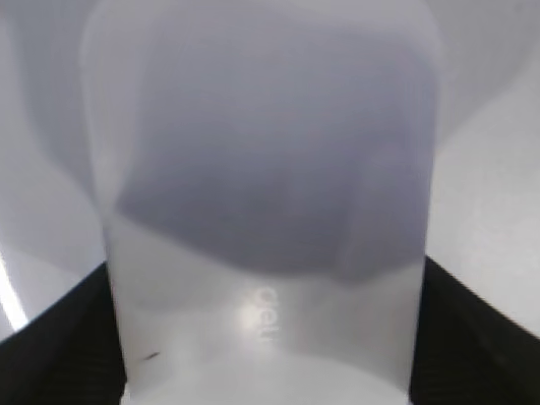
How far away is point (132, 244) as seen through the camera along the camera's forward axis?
0.307 feet

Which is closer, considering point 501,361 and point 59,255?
point 501,361

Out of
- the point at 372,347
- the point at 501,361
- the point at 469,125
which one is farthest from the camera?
the point at 469,125

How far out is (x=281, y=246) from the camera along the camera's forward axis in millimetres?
94

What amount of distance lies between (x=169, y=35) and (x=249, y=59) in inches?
0.54

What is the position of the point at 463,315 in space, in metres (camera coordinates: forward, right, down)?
(0.089, 0.034, 0.020)

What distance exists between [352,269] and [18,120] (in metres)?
0.084

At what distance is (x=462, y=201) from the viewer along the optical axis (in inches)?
5.51

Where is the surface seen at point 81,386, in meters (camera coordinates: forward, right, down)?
(0.090, -0.033, 0.032)

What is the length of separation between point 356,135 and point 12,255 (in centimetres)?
9.9

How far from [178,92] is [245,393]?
0.213 ft

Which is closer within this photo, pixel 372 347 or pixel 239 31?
pixel 239 31

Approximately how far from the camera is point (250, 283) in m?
0.097

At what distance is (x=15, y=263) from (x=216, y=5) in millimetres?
94

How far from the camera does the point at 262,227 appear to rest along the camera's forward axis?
0.303 feet

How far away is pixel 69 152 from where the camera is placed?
0.397 ft

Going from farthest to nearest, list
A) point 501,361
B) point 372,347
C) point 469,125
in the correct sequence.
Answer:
point 469,125 > point 372,347 > point 501,361

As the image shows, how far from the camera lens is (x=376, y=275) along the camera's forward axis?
9.8 centimetres

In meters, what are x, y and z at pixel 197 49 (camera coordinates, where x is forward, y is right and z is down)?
(0.081, -0.012, -0.025)

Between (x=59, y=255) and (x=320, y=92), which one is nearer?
(x=320, y=92)

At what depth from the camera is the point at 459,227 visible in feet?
0.471

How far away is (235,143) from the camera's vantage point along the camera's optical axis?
0.284 ft
